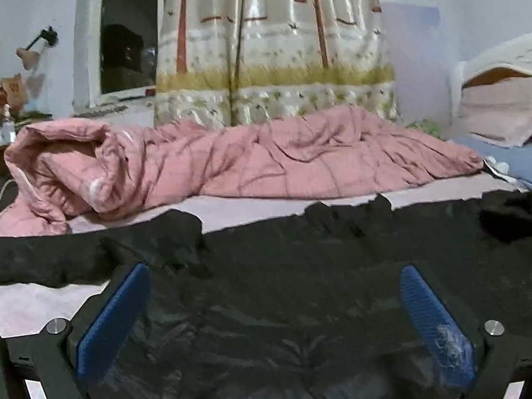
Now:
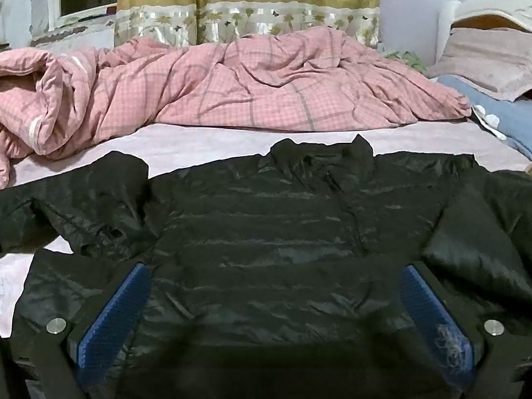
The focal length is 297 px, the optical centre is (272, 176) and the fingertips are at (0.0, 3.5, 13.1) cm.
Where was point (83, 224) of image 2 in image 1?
[150, 259]
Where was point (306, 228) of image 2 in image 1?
[334, 263]
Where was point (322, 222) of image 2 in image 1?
[348, 259]
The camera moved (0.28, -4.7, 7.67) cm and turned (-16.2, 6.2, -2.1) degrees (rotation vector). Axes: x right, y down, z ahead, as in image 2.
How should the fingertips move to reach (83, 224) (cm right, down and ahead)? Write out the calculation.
In image 1: (150, 259)
Lens distortion: noticeable, but triangulation still works here
Without the rotation = (150, 259) rotated by (16.2, -6.2, 2.1) degrees = (114, 170)
Parallax in y = 170 - 224 = -54 px
Pixels from centre = 170 - 176 = -6 px
Depth = (focal length * move down - pixels from centre * move ahead) / parallax = (297 * (-4.7) - (-6) * 7.67) / (-54) = (-1395.9 - (-46.02)) / (-54) = -1349.88 / (-54) = 25.0 cm
Right of the camera: about -18.9 cm
Down from the camera: about 4.8 cm
Offset = (right, down, depth) - fingertips = (-18.9, 4.8, 25.0) - (0.0, 3.5, 13.1) = (-18.9, 1.3, 11.9) cm
Between the fingers? no
